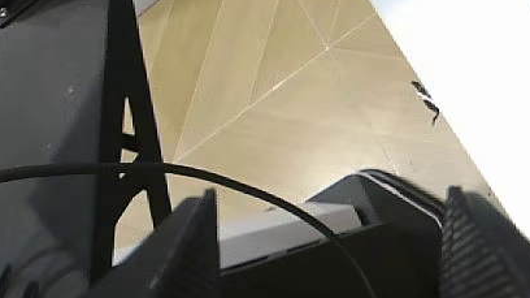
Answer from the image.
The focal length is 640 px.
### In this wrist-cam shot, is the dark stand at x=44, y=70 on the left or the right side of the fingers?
I'm going with left.

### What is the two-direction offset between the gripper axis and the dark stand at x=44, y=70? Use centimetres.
Move the gripper 20.5 centimetres left and 10.8 centimetres down.

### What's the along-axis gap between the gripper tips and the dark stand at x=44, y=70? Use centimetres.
Approx. 35.2 centimetres.

